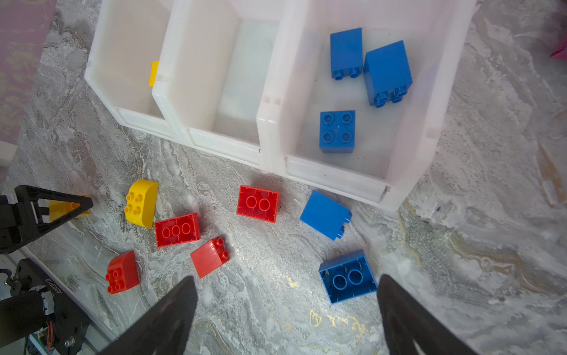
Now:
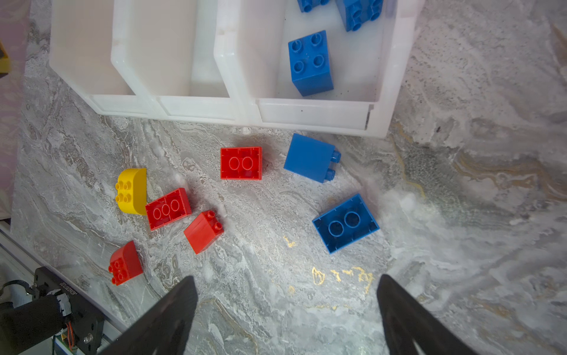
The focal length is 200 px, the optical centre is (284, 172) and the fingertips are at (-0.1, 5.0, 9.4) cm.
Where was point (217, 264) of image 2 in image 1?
[218, 290]
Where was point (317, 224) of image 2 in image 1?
[323, 275]
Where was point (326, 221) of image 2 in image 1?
[332, 273]
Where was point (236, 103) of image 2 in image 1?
[265, 153]
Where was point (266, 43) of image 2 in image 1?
[299, 104]
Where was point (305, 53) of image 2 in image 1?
[335, 126]
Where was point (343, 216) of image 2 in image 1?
[347, 272]
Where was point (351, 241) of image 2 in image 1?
[352, 296]
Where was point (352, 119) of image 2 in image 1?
[368, 192]
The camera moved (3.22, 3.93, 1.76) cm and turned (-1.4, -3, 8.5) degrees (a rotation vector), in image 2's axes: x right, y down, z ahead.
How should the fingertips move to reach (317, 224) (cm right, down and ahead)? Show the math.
Match in image 1: (323, 275)
Lens distortion: small, but non-square pixels can throw off triangulation
Depth: about 18.2 cm
Right of the camera: about 3.0 cm
Down from the camera: about 4.4 cm
Offset = (right, down, depth) - fingertips = (3.0, 4.4, 18.2) - (-0.1, 5.0, 9.4) = (3.1, -0.6, 8.8) cm
If I closed now, would that point be between the fingertips? no
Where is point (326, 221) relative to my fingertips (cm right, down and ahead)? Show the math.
Match in image 1: (332, 273)
Lens distortion: small, but non-square pixels can throw off triangulation
Depth: about 18.4 cm
Right of the camera: about 3.9 cm
Down from the camera: about 4.2 cm
Offset = (right, down, depth) - fingertips = (3.9, 4.2, 18.4) - (-0.1, 5.0, 9.4) = (4.0, -0.8, 9.0) cm
If I closed now, would that point be between the fingertips? no
